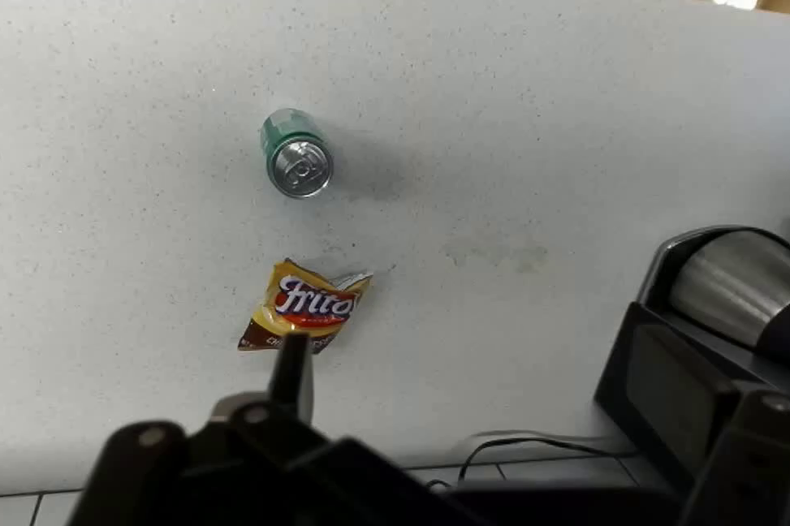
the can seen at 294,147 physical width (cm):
5.1
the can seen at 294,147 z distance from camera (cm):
48.4
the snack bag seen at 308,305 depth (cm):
62.6
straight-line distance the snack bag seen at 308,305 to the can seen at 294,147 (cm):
19.4
